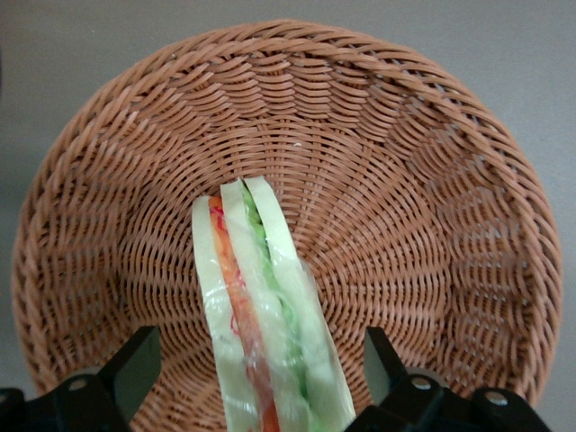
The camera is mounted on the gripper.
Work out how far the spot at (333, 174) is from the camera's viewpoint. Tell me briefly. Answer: The spot at (333, 174) appears at a camera distance of 214 millimeters.
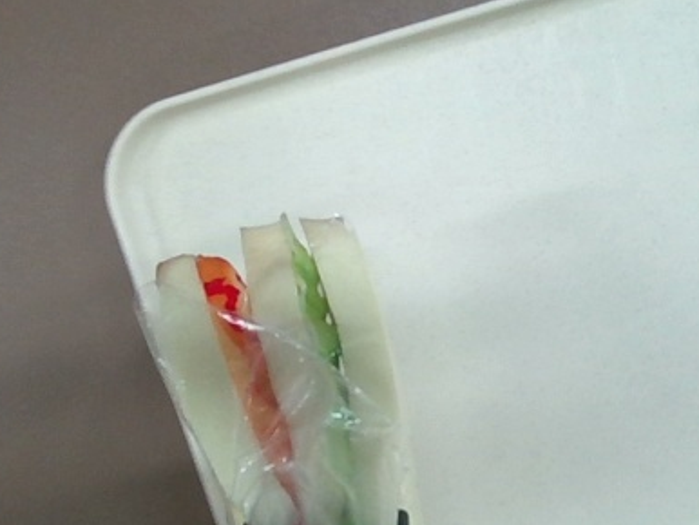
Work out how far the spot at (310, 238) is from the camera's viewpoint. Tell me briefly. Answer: The spot at (310, 238) appears at a camera distance of 168 millimeters.
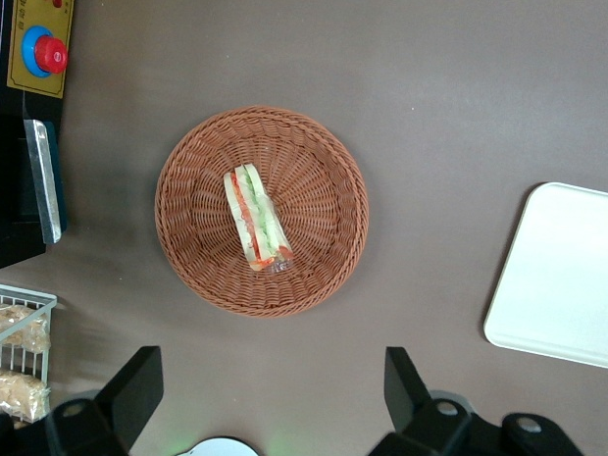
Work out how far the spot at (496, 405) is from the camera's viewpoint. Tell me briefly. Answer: The spot at (496, 405) appears at a camera distance of 632 millimeters.
